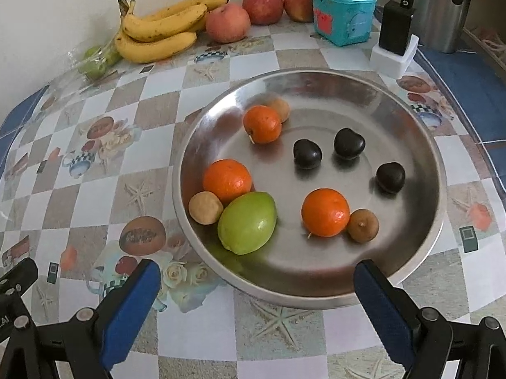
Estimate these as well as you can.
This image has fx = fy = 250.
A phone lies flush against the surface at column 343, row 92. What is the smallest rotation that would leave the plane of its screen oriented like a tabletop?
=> Approx. 54°
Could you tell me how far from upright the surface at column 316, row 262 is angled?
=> Approx. 87°
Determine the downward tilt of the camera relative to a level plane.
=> Approx. 60°
